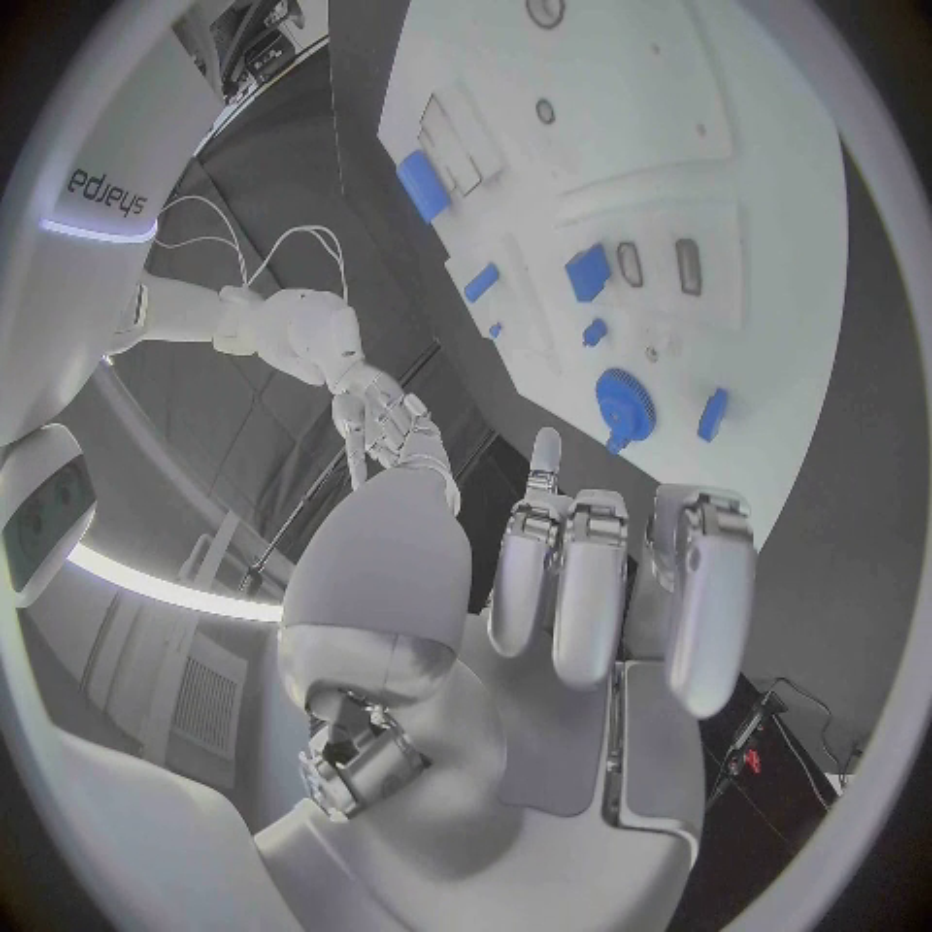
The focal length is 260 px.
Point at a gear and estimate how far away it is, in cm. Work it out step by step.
Position in the image: (622, 402)
Edge pixels: (616, 367), (634, 440)
Size in pixels = √((634 - 616)² + (440 - 367)²) = 75 px
Actual size ≈ 5.5 cm
Distance = focal length · actual size / size in pixels = 260 · 5.5 / 75 = 19.1 cm
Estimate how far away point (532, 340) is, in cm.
27.0
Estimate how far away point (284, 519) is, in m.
1.157
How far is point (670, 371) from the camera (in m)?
0.146
